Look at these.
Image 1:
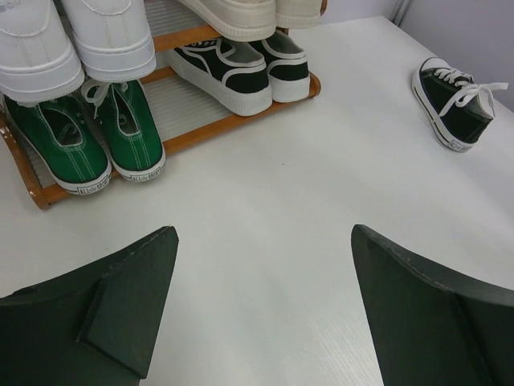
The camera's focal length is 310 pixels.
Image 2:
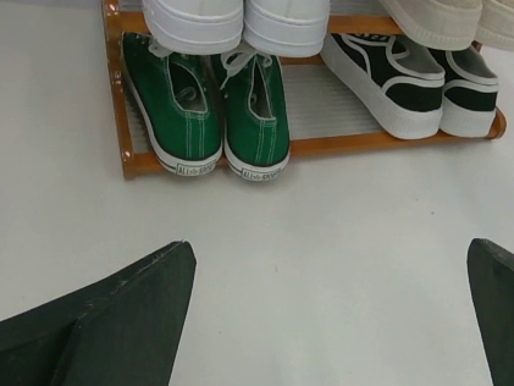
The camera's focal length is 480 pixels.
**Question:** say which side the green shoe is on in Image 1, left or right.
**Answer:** left

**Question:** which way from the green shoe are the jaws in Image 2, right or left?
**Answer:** right

